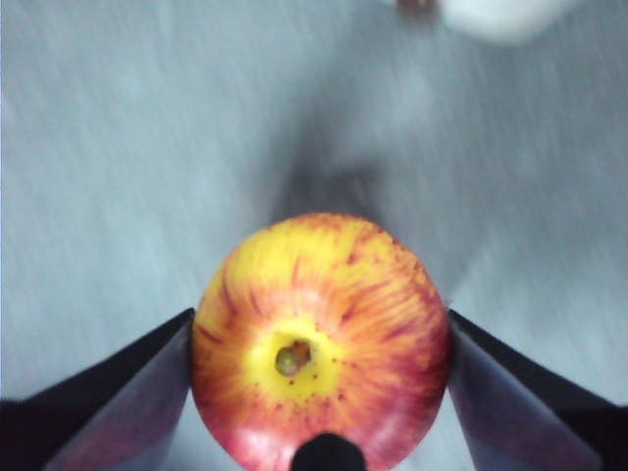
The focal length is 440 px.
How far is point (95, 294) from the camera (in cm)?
17.1
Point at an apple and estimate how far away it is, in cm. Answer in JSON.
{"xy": [321, 328], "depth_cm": 10.0}
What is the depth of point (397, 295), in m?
0.101
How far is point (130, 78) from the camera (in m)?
0.161
